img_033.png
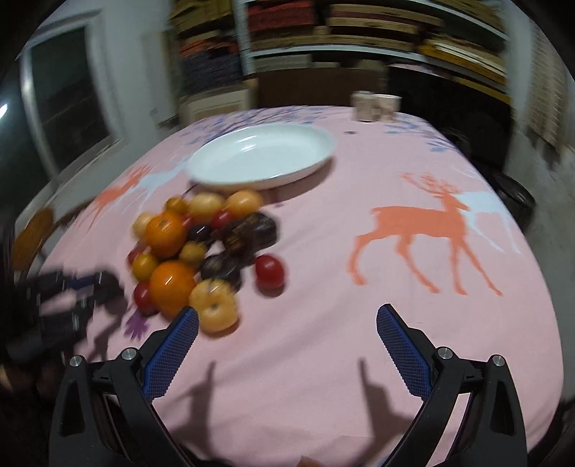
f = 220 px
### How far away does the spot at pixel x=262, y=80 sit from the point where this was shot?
Roughly 1193 millimetres

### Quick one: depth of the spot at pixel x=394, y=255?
Roughly 205 millimetres

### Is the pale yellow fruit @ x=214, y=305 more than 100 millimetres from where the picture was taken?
Yes

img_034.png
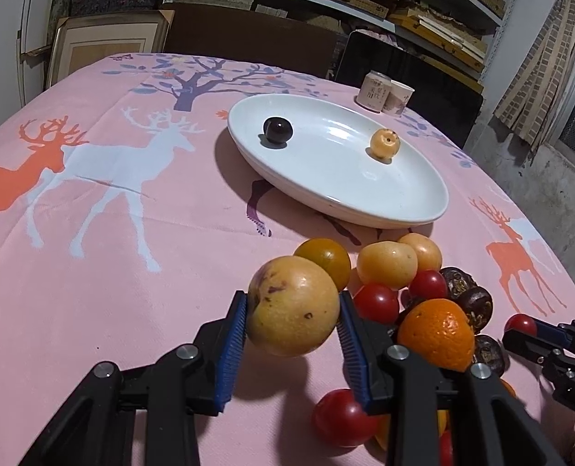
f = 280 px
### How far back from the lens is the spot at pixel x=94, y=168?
Roughly 194 millimetres

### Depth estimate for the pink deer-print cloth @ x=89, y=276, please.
Roughly 132 millimetres

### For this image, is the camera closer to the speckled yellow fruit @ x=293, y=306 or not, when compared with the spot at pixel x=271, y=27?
Yes

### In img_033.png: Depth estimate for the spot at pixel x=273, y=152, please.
Roughly 389 millimetres

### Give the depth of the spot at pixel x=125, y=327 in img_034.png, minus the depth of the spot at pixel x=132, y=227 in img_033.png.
-115 millimetres

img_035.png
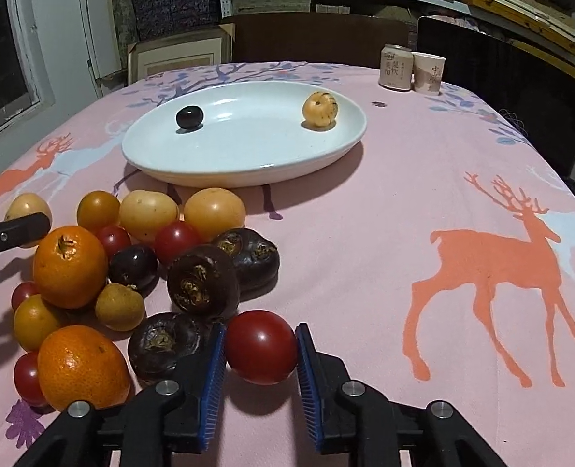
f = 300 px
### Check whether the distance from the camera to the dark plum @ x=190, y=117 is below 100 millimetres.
No

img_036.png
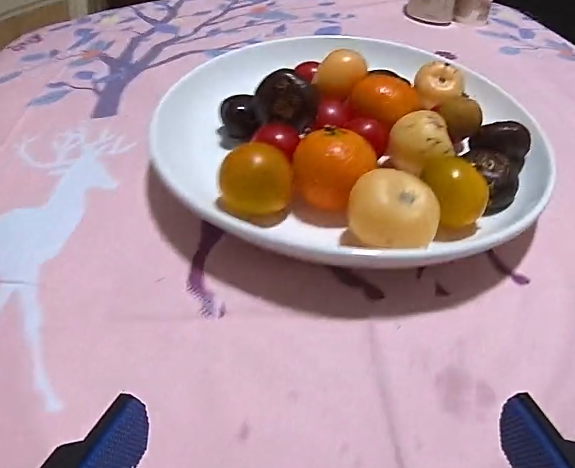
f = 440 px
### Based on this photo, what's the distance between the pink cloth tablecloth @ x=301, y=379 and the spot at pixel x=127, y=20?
Roughly 569 millimetres

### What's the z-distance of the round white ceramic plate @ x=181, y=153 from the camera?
Roughly 253 millimetres

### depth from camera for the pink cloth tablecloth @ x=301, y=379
Roughly 172 millimetres

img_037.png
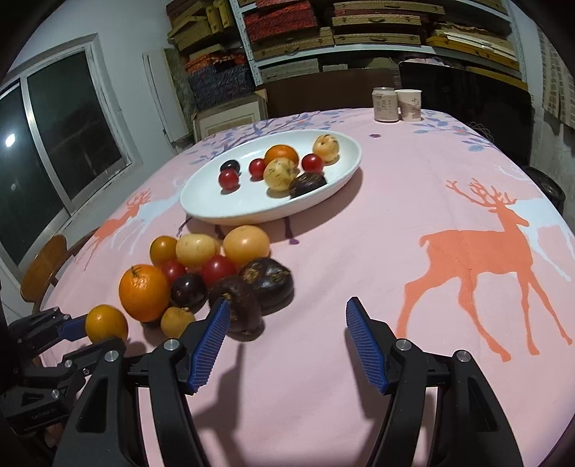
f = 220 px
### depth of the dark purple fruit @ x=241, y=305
Roughly 131 millimetres

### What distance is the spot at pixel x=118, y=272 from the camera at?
Roughly 235 millimetres

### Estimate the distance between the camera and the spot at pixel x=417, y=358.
Roughly 65 millimetres

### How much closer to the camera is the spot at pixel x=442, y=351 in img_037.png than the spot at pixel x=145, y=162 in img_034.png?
121 millimetres

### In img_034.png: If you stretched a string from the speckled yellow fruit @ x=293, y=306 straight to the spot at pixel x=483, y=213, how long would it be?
Roughly 405 millimetres

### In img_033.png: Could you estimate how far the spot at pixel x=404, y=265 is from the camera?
Roughly 195 millimetres

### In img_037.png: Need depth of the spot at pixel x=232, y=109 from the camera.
Roughly 1310 millimetres

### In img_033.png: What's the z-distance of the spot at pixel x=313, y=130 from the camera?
Roughly 391 millimetres

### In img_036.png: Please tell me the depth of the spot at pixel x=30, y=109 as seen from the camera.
Roughly 349 millimetres

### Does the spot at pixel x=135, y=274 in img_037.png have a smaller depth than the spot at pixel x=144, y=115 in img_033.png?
Yes

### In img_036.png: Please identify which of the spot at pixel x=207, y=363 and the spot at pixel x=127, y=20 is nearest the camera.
The spot at pixel x=207, y=363

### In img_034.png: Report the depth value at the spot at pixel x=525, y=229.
Roughly 376 millimetres

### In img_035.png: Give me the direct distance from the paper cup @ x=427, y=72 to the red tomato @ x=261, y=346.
Roughly 594 millimetres

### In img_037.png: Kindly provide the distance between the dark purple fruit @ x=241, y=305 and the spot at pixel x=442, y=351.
Roughly 132 millimetres

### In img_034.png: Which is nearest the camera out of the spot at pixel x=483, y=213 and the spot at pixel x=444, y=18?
The spot at pixel x=483, y=213

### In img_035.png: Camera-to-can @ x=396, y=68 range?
Roughly 482 millimetres

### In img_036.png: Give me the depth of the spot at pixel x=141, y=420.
Roughly 106 millimetres

